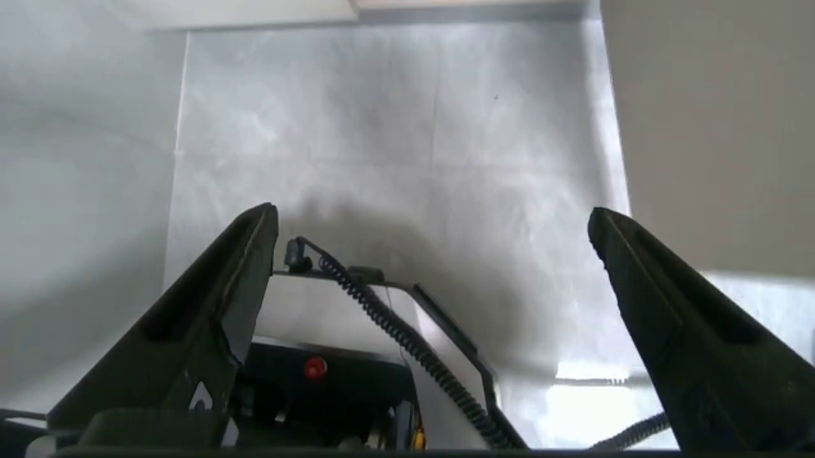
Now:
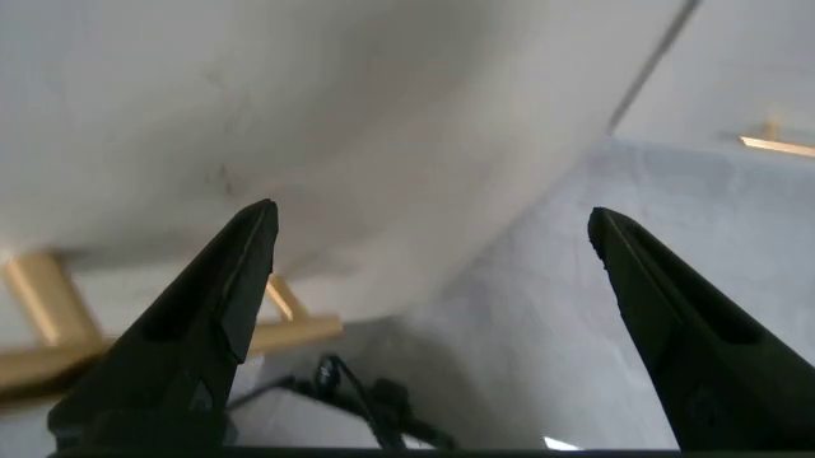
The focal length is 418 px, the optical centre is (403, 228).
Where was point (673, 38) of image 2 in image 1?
out of view
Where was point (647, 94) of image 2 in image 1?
out of view
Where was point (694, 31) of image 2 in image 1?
out of view
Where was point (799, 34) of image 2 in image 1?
out of view
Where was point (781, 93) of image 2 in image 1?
out of view
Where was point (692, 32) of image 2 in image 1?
out of view
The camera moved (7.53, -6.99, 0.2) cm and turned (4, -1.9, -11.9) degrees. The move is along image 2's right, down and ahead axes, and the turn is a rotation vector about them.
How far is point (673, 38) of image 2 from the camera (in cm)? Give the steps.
In image 1: out of view, so can't triangulate
Depth by eye ≈ 41.7 cm
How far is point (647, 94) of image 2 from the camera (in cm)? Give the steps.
In image 1: out of view, so can't triangulate
Depth by eye ≈ 52.3 cm
